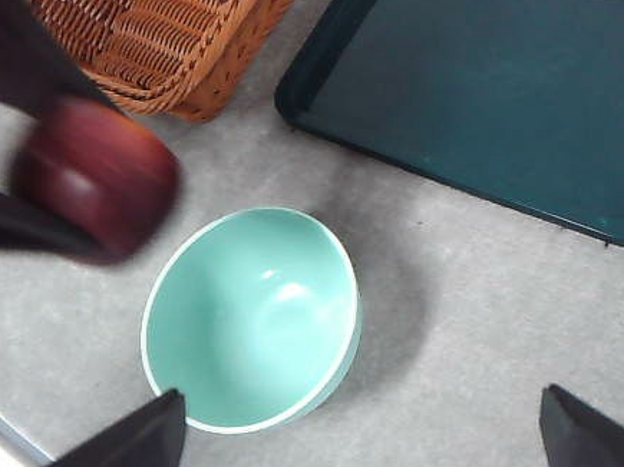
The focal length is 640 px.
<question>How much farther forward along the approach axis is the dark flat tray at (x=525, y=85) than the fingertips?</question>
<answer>0.298 meters.</answer>
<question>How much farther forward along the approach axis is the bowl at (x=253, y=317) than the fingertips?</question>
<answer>0.234 meters.</answer>
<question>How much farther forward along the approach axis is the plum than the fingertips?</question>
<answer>0.095 meters.</answer>
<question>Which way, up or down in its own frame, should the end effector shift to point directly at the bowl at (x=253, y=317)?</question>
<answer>Down.</answer>
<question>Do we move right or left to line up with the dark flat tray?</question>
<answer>Right.</answer>
